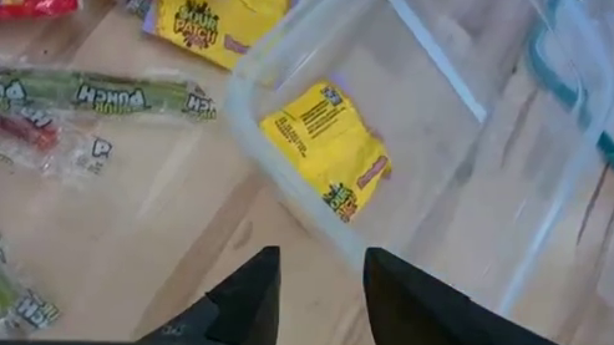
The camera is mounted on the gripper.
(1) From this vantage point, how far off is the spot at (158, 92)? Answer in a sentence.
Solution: Seen from the camera, the spot at (158, 92) lies at a depth of 7.9 inches.
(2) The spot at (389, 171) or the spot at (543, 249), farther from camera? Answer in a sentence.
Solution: Depth comparison of the spot at (389, 171) and the spot at (543, 249): the farther is the spot at (543, 249).
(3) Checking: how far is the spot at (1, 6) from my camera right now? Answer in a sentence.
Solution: The estimated depth of the spot at (1, 6) from the camera is 6.4 inches.
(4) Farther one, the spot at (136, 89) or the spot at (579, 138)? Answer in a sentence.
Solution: Of the spot at (136, 89) and the spot at (579, 138), the more distant from the viewpoint is the spot at (579, 138).
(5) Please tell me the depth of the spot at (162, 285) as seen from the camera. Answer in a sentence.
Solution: From where the picture was taken, the spot at (162, 285) is about 7.7 inches away.
